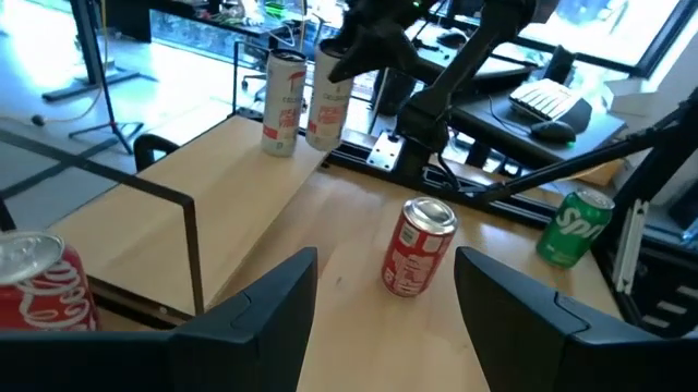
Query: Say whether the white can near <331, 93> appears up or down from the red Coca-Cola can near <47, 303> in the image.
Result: up
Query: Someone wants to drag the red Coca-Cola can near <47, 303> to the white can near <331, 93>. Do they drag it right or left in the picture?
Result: right
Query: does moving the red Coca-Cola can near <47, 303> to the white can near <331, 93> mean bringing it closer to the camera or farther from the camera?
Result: farther
